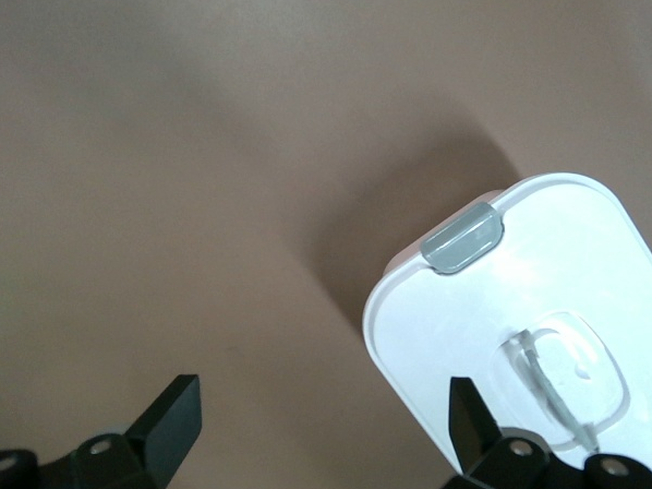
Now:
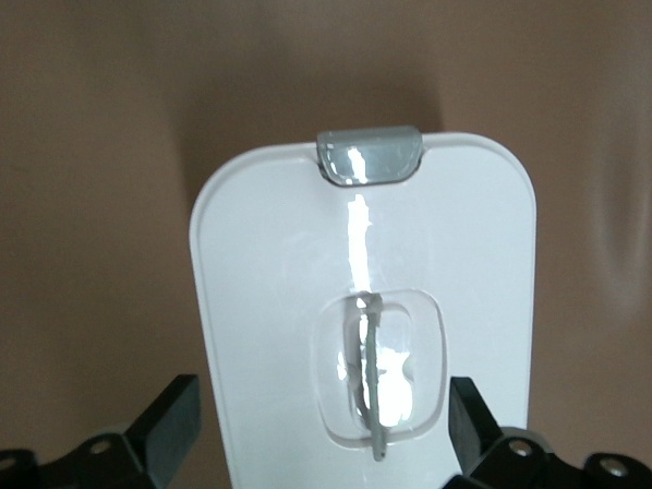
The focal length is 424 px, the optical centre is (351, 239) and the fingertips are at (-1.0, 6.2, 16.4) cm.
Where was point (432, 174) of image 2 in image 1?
[517, 227]
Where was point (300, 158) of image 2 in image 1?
[416, 271]
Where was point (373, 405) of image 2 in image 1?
[564, 412]
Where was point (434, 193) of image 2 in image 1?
[526, 239]
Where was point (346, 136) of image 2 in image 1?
[440, 238]
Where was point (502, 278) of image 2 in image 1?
[622, 270]
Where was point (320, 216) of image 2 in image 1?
[450, 301]
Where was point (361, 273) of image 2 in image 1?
[503, 323]
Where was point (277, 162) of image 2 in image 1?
[402, 283]
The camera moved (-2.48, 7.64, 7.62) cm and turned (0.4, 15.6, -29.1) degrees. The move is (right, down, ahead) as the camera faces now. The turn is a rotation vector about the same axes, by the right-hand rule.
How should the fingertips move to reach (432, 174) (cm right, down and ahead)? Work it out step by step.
In image 1: (517, 227)
Lens distortion: small
Corrected for the turn = (517, 227) rotated by (-0.4, -15.6, 29.1) degrees = (384, 280)
Parallax in y = 280 - 174 = 106 px
Pixels from centre = 280 - 239 = 41 px
Depth = (focal length * move down - pixels from centre * move ahead) / parallax = (424 * 7.64 - 41 * 7.62) / 106 = (3239.36 - 312.42) / 106 = 2926.94 / 106 = 27.6 cm
Right of the camera = (x - centre x) * depth / focal length = (432 - 351) * 27.6 / 424 = 5.3 cm
Down from the camera = (y - centre y) * depth / focal length = (174 - 239) * 27.6 / 424 = -4.2 cm
From the fingertips = (right, down, depth) - fingertips = (5.3, -4.2, 27.6) - (-1.0, 6.2, 16.4) = (6.3, -10.4, 11.2) cm
Between the fingers? no
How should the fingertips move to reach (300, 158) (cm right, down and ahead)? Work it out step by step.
In image 1: (416, 271)
Lens distortion: small
Corrected for the turn = (416, 271) rotated by (-0.4, -15.6, 29.1) degrees = (280, 273)
Parallax in y = 273 - 158 = 115 px
Pixels from centre = 273 - 239 = 34 px
Depth = (focal length * move down - pixels from centre * move ahead) / parallax = (424 * 7.64 - 34 * 7.62) / 115 = (3239.36 - 259.08) / 115 = 2980.28 / 115 = 25.9 cm
Right of the camera = (x - centre x) * depth / focal length = (300 - 351) * 25.9 / 424 = -3.1 cm
Down from the camera = (y - centre y) * depth / focal length = (158 - 239) * 25.9 / 424 = -4.9 cm
From the fingertips = (right, down, depth) - fingertips = (-3.1, -4.9, 25.9) - (-1.0, 6.2, 16.4) = (-2.1, -11.1, 9.5) cm
Between the fingers? no
